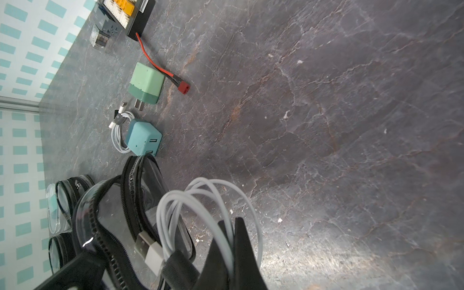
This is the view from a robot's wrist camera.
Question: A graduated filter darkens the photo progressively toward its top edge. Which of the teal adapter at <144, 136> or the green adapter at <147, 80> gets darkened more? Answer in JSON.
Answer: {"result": "the green adapter"}

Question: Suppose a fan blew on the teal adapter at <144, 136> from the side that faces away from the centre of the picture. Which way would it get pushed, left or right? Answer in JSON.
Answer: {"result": "right"}

